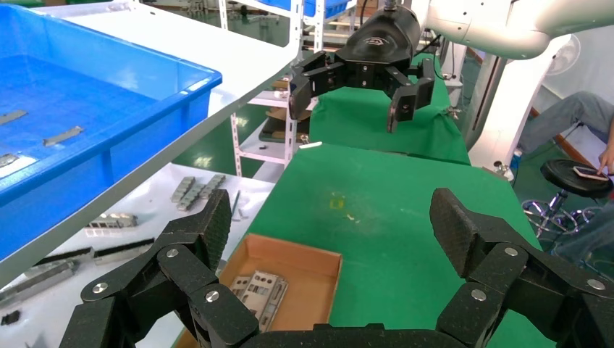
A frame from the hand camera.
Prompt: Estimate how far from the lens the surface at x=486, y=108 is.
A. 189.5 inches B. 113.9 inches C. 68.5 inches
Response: C

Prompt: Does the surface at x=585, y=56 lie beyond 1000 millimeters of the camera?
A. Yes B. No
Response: A

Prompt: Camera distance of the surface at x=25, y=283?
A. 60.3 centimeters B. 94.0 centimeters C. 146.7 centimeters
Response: A

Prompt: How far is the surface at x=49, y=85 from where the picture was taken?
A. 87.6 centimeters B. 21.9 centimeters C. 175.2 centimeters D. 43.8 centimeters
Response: D

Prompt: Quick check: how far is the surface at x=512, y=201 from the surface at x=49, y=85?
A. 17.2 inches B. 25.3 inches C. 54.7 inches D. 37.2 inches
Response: D

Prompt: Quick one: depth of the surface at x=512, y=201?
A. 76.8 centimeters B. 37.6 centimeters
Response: A

